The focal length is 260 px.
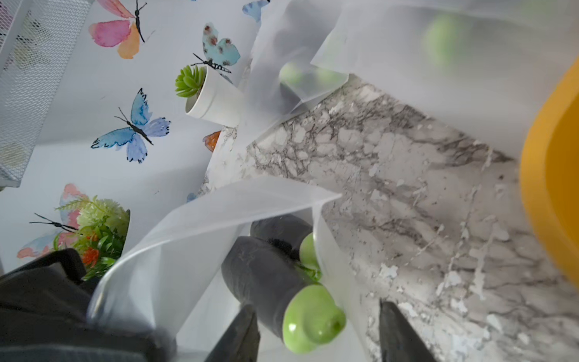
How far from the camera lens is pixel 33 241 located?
52.3cm

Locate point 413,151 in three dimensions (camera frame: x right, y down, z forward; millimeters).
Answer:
(105, -23, 209)

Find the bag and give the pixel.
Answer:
(195, 242)

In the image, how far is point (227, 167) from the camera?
489mm

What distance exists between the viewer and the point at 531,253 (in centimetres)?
13.8

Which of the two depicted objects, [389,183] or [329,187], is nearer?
[389,183]

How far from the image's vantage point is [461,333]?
6.11 inches

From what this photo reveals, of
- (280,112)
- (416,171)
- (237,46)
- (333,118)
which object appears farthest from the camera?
(237,46)

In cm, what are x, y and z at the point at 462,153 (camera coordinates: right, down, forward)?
(12.6, -1.9, 17.9)

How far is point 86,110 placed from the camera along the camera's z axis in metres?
0.52

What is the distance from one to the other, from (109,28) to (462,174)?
61.7 cm

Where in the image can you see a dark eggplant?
[263, 283]

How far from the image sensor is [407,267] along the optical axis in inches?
7.50

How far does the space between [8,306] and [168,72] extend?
0.54 metres

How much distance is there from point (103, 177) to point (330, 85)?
1.652 feet

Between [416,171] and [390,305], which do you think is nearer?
[390,305]

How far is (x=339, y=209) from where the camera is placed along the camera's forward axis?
0.26m

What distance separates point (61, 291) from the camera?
0.12 meters

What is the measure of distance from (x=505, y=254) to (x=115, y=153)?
0.63 meters
